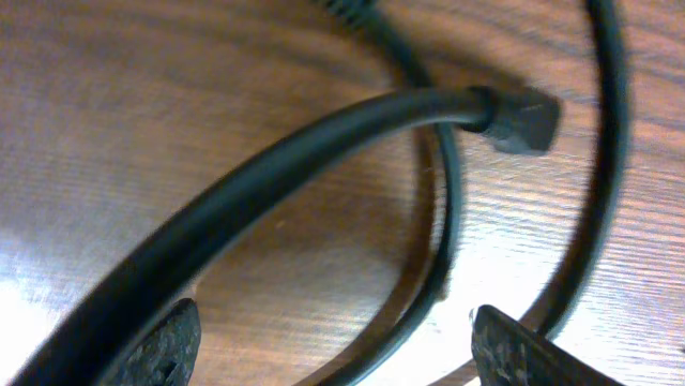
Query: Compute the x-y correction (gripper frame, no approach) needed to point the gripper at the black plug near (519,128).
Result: 4.8 centimetres right, 4.8 centimetres up
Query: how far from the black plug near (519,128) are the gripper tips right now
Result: about 7.1 centimetres
